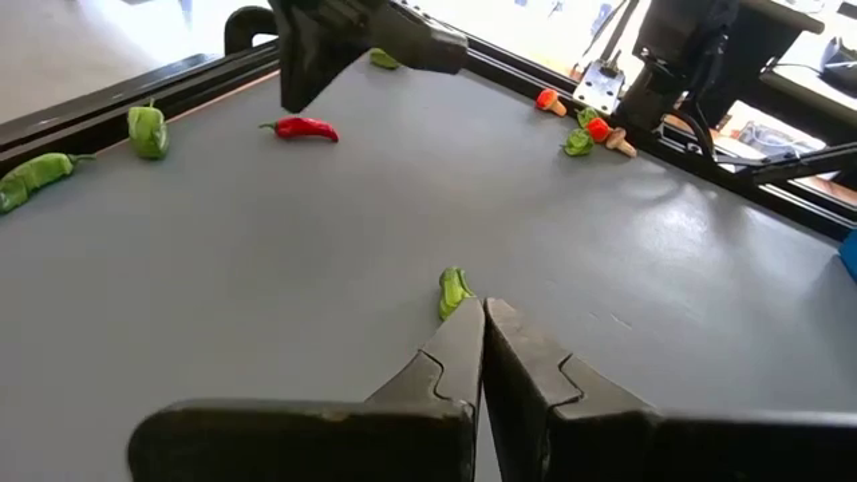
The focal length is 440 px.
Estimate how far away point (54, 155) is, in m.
0.26
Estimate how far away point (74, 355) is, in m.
0.20
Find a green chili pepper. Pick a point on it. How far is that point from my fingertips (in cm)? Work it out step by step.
Where the fingertips would meet: at (472, 321), depth ≈ 11.0 cm
Green chili pepper: at (147, 125), depth ≈ 29.2 cm
Forward = object depth - fingertip depth = 29.2 - 11.0 = 18.2 cm
Right of the fingertips ≈ -20.4 cm
Down from the fingertips ≈ -10.1 cm
Straight-line distance = √(forward² + right² + down²) = √(18.2² + (-20.4)² + (-10.1)²) = 29.1 cm
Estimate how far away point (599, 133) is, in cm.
48.6
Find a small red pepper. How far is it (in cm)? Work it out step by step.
Location: (289, 127)
Opposite edges: (260, 126), (334, 130)
Apparent span = √((334 - 260)² + (130 - 126)²) = 74 px
Real span ≈ 6.0 cm
Depth = focal length × real span / apparent span = 440 × 6.0 / 74 = 35.7 cm
